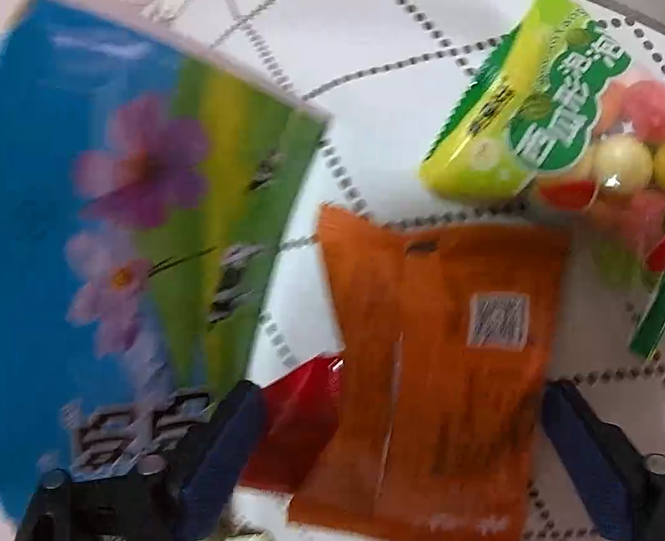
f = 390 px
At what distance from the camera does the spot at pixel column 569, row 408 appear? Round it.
8 centimetres.
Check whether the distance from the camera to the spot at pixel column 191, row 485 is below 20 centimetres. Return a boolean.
True
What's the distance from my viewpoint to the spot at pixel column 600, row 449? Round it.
7 centimetres.
